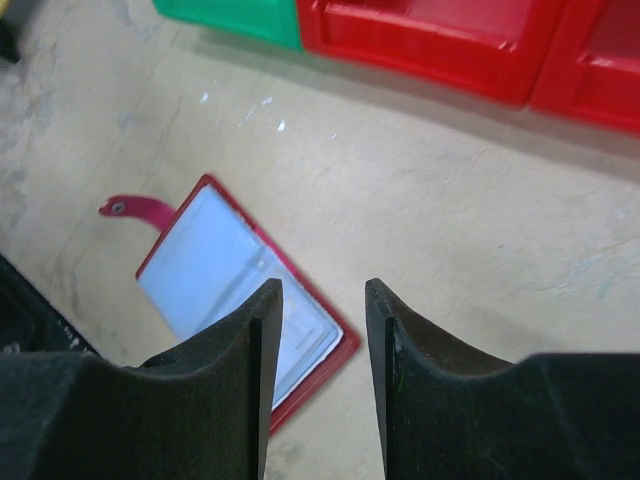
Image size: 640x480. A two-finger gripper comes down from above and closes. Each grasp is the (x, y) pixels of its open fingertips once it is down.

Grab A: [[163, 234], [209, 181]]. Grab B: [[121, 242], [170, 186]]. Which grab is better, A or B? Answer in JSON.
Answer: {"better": "B", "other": "misses"}

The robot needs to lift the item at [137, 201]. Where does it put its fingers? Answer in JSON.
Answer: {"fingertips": [[131, 194], [153, 226]]}

